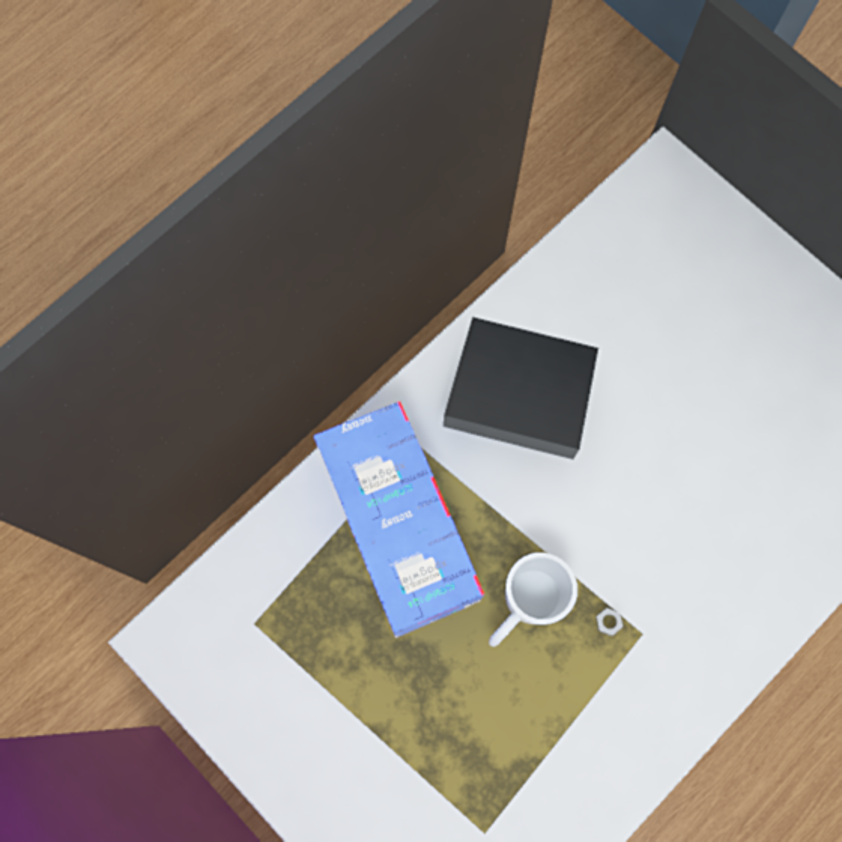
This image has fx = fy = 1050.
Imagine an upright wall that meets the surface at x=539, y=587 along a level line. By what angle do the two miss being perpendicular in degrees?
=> 0
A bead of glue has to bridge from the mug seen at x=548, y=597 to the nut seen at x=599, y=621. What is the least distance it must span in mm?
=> 39
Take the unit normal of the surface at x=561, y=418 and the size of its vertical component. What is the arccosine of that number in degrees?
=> 20
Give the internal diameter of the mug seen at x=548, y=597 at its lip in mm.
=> 65
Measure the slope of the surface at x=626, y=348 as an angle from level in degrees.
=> 0
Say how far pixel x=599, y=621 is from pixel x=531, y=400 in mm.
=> 257
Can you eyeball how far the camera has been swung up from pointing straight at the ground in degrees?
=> 15
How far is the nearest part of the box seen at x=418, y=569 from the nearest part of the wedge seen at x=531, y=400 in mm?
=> 42
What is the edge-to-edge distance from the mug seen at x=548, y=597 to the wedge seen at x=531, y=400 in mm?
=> 128
